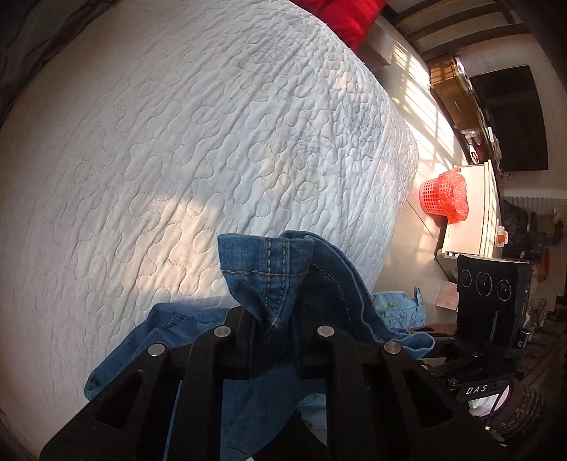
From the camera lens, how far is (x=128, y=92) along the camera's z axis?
0.492ft

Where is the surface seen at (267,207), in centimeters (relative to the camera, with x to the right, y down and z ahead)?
(-0.8, -2.8, 23.1)

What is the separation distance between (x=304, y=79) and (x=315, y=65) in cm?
4.1

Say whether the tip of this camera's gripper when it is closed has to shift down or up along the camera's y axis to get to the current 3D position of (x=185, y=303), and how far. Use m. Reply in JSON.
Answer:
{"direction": "down", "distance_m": 0.036}

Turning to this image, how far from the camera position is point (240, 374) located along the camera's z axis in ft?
0.210

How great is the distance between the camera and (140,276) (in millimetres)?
179

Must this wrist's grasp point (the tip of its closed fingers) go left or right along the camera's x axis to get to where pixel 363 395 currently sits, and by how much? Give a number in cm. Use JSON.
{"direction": "right", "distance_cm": 2.4}

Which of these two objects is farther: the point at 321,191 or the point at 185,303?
the point at 321,191

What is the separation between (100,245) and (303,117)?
0.260 m

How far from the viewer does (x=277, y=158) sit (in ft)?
0.748

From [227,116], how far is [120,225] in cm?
15.1

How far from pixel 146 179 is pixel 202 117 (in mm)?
82

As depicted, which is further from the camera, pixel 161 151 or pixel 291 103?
pixel 291 103

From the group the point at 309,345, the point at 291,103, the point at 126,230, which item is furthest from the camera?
the point at 291,103

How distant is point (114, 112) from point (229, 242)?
199mm

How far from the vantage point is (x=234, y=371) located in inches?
2.51

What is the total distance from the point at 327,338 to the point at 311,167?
212 mm

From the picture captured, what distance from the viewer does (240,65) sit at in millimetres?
192

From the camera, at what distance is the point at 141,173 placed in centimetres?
17.2

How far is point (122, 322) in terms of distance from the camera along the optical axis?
0.171 metres

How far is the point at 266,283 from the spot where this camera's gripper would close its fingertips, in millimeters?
46

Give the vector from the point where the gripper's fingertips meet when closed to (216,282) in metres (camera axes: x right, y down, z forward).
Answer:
(-0.059, 0.015, 0.081)

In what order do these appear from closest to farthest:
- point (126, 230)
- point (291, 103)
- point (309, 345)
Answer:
point (309, 345), point (126, 230), point (291, 103)

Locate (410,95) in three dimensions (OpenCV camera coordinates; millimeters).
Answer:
(1075, -1090, 1226)

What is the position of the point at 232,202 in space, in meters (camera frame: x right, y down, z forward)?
(-0.042, -0.031, 0.214)

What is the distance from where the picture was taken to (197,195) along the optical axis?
19.8 cm

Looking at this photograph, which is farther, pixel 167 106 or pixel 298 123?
pixel 298 123
